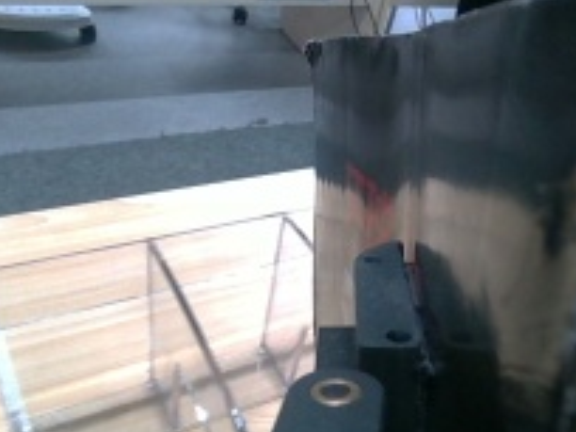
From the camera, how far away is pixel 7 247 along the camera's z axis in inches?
19.01

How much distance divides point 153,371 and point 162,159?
1250mm

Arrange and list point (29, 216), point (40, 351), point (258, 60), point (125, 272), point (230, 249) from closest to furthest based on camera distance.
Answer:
point (125, 272) < point (230, 249) < point (40, 351) < point (29, 216) < point (258, 60)

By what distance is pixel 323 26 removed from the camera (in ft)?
6.677

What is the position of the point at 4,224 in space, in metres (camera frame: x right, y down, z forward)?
(-0.217, 0.008, 0.500)

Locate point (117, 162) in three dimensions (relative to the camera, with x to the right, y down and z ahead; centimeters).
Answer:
(-41.4, -12.9, 158.0)

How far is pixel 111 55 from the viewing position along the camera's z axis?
1995mm

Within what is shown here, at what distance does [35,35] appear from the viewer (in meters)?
2.017

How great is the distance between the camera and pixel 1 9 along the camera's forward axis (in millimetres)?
1853

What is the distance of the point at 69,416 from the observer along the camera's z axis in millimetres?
381

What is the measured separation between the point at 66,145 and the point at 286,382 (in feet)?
4.393

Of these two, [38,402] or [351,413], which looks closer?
[351,413]

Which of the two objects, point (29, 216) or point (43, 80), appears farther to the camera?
point (43, 80)

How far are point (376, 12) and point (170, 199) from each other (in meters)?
1.456

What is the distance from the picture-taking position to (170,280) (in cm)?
30.4

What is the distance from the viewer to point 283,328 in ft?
1.480

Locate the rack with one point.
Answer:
(139, 345)

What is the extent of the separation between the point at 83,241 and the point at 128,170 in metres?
1.091
